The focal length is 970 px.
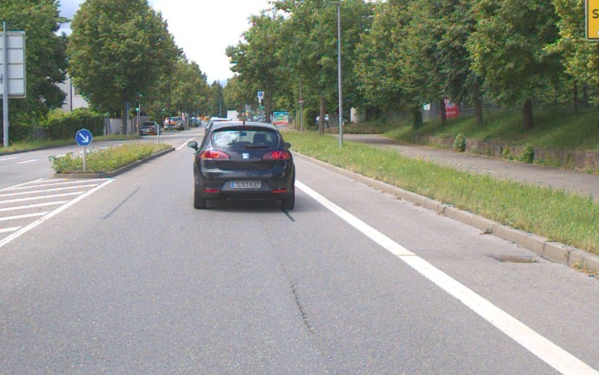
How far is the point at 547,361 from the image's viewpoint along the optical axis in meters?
6.24

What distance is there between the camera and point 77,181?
22.3 m

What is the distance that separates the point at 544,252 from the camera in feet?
37.7

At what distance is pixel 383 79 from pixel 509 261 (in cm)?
4880

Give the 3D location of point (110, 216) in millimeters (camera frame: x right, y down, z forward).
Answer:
(-2876, 429, 14665)

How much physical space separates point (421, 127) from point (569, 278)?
182ft

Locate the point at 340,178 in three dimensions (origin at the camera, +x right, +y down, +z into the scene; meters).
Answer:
(1.01, -0.23, 24.38)

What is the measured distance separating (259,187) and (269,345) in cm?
891

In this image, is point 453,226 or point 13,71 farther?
point 13,71

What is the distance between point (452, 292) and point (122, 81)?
70.5 m

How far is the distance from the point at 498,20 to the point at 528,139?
643 centimetres

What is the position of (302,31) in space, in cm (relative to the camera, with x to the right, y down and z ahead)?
(23, -971, 6305)

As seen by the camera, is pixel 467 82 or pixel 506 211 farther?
pixel 467 82

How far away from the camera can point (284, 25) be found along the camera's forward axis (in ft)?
208

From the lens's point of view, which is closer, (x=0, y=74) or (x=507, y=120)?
(x=507, y=120)

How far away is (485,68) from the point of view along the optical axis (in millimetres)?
34232

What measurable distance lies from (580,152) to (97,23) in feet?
173

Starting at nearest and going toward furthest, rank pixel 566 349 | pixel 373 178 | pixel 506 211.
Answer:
1. pixel 566 349
2. pixel 506 211
3. pixel 373 178

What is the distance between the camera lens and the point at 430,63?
4310 cm

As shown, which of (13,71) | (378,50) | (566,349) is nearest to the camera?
(566,349)

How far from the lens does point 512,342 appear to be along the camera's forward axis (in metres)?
6.81

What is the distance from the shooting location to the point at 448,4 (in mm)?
43931

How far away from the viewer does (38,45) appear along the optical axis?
59.0 metres
